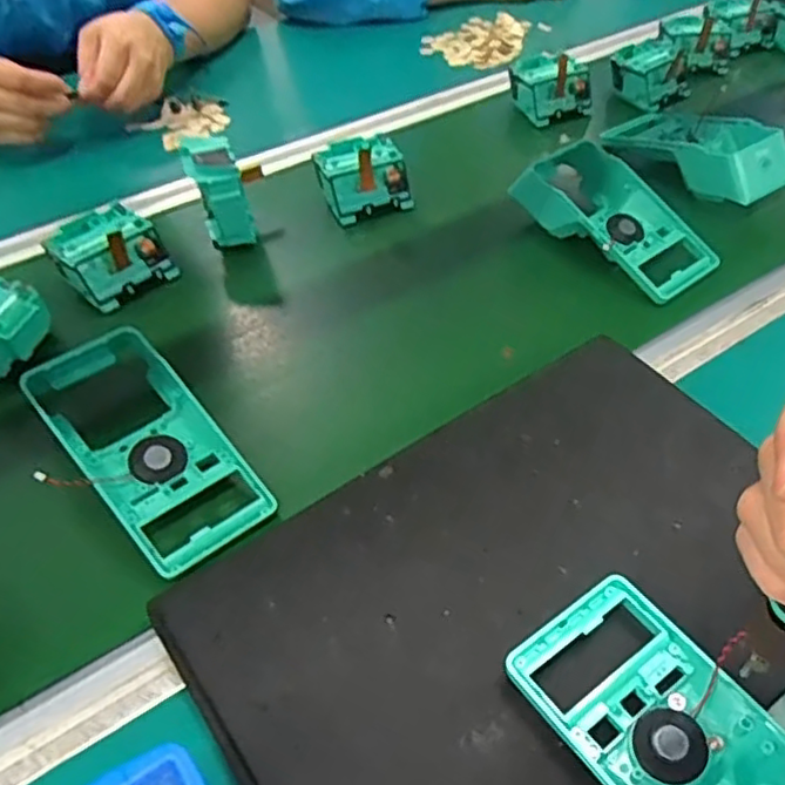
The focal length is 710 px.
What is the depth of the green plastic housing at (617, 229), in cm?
62.3
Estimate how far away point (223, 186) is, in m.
0.578
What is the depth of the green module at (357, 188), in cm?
66.2
